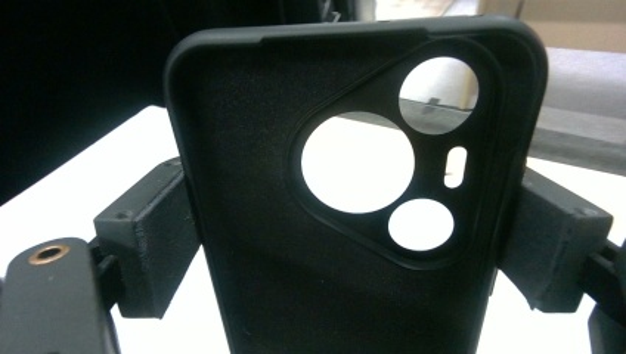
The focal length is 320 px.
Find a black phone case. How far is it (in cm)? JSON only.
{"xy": [309, 68], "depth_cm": 6.8}
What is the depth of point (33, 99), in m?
0.949
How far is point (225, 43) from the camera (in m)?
0.067
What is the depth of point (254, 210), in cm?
8.0
